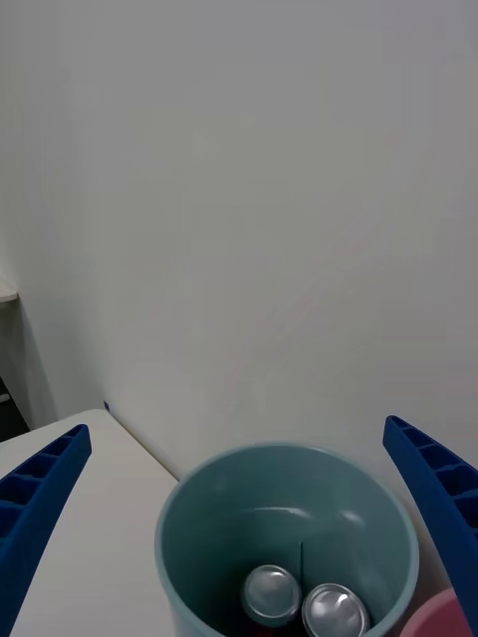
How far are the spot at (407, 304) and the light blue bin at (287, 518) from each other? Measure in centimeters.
About 21.4 cm apart.

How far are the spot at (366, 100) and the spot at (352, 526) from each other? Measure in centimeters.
About 30.9 cm apart.

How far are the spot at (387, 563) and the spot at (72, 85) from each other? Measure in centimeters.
About 71.2 cm apart.

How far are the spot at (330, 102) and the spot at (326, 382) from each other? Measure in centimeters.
About 21.4 cm apart.

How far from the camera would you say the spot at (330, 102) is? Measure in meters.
0.265 m.

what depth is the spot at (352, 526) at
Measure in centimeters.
It's roughly 30.8 cm from the lens.

